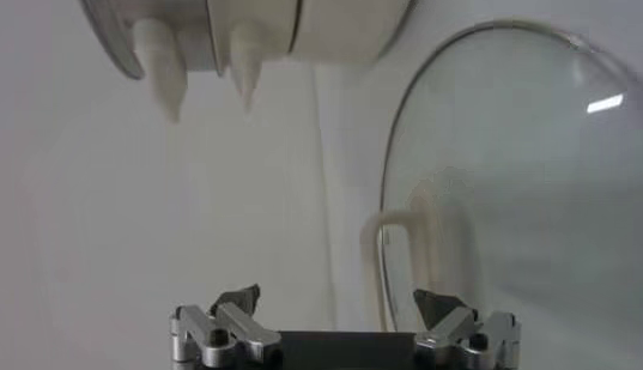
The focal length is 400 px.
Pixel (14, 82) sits 572 millimetres from the camera.
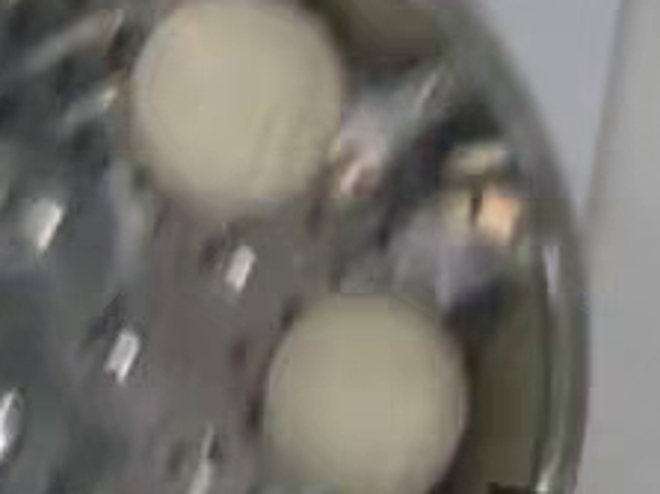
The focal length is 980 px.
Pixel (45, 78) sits 331 millimetres from the camera.
